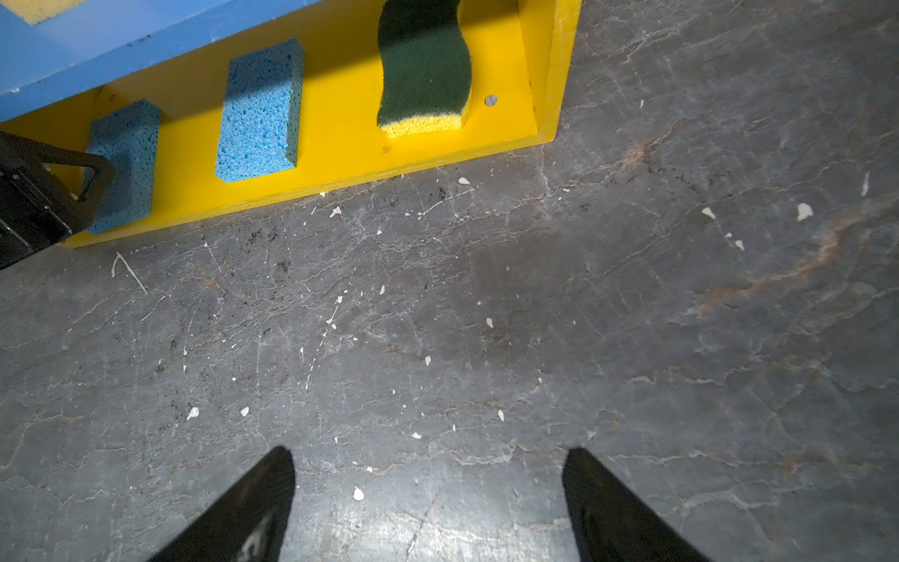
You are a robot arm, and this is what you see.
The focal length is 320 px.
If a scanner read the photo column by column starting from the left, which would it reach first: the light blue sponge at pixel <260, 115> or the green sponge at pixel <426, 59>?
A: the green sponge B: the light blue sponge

B: the light blue sponge

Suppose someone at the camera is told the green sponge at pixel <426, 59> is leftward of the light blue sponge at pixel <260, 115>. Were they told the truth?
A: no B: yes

A: no

